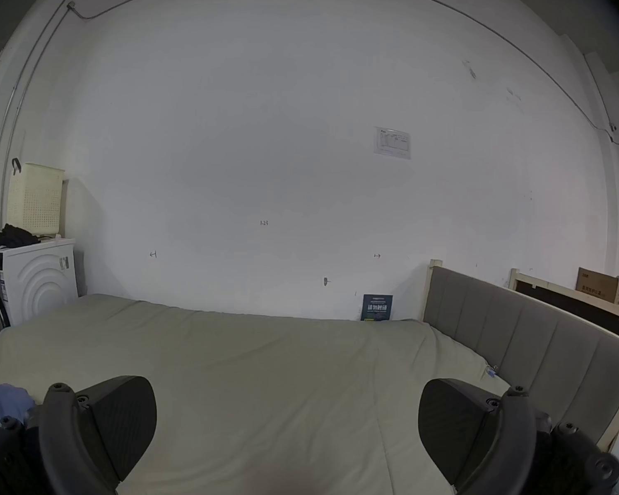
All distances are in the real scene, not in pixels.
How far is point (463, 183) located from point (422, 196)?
339 mm

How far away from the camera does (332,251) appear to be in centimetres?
123.4

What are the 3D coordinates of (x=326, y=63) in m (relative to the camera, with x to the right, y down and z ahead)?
(0.127, -1.101, 1.132)

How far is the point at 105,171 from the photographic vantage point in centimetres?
107.0

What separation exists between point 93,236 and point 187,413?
140.5cm

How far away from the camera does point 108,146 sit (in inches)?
41.53

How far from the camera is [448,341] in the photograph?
85.5cm

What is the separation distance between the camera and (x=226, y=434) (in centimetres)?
37.6

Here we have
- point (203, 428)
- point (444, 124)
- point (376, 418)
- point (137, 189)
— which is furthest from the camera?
point (444, 124)

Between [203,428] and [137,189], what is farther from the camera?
[137,189]

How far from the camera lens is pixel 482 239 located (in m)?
1.31

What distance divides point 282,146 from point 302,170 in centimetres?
16.9

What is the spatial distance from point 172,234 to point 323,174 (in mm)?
884

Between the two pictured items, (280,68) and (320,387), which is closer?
(320,387)

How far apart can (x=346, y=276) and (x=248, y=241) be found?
0.55 metres

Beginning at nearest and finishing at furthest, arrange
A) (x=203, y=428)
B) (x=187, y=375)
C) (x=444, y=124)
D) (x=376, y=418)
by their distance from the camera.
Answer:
1. (x=203, y=428)
2. (x=376, y=418)
3. (x=187, y=375)
4. (x=444, y=124)

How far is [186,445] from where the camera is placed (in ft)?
1.04

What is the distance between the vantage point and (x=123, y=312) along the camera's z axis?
2.847 ft

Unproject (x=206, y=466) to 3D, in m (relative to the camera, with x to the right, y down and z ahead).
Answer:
(-0.186, 0.411, 0.280)

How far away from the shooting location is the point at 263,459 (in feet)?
1.08

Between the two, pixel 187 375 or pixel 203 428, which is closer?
pixel 203 428

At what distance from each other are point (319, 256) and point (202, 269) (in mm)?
635

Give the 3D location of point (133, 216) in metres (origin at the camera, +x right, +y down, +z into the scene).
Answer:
(-1.022, -0.206, 1.118)
